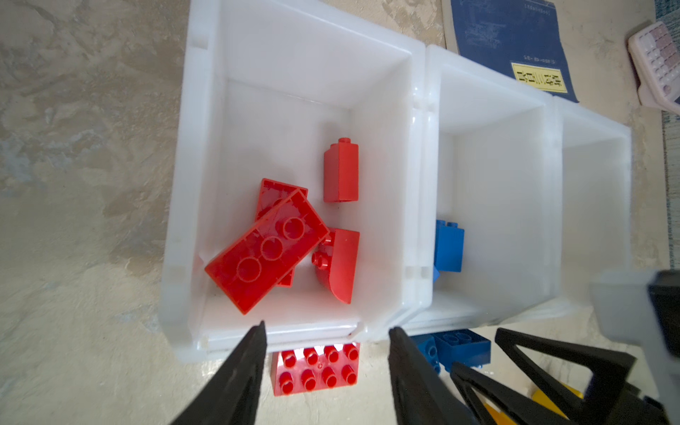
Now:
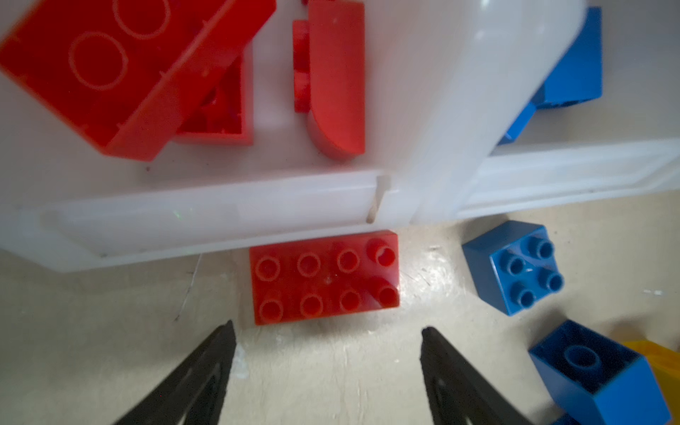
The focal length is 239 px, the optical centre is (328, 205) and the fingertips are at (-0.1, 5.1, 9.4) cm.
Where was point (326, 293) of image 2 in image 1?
[319, 376]
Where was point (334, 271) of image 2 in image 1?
[326, 363]
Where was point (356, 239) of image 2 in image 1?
[339, 345]
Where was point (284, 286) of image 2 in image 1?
[297, 373]
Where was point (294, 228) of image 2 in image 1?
[308, 340]
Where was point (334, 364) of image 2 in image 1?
[309, 422]
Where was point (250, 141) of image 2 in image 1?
[291, 285]
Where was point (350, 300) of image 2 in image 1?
[332, 381]
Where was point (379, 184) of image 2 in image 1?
[358, 326]
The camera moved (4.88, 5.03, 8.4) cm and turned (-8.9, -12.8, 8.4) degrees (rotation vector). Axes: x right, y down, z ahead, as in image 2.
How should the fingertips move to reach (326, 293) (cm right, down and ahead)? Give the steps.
In image 1: (319, 376)
Lens distortion: small
With the camera's turn undone = (319, 376) rotated by (8.9, 12.8, -8.4) degrees = (392, 325)
Disparity in x = 392 - 326 = 66 px
Pixels from centre = 392 - 328 = 64 px
Depth = (focal length · move right - pixels from centre · move ahead) / disparity = (239 · 4.88 - 64 · 8.4) / 66 = (1166.32 - 537.6) / 66 = 628.72 / 66 = 9.5 cm
Right of the camera ≈ -0.1 cm
Down from the camera ≈ 3.3 cm
Offset = (right, down, depth) - fingertips = (-0.1, 3.3, 9.5) - (-0.1, 5.1, 9.4) = (0.0, -1.8, 0.1) cm
Between the fingers? maybe
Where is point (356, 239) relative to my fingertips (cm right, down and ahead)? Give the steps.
In image 1: (339, 345)
Lens distortion: small, but non-square pixels can throw off triangulation
Depth ≈ 10.6 cm
Right of the camera = (x - centre x) · depth / focal length = (356 - 328) · 10.6 / 239 = 1.2 cm
Down from the camera = (y - centre y) · depth / focal length = (239 - 205) · 10.6 / 239 = 1.5 cm
Offset = (right, down, depth) - fingertips = (1.2, 1.5, 10.6) - (-0.1, 5.1, 9.4) = (1.3, -3.6, 1.2) cm
Between the fingers? no
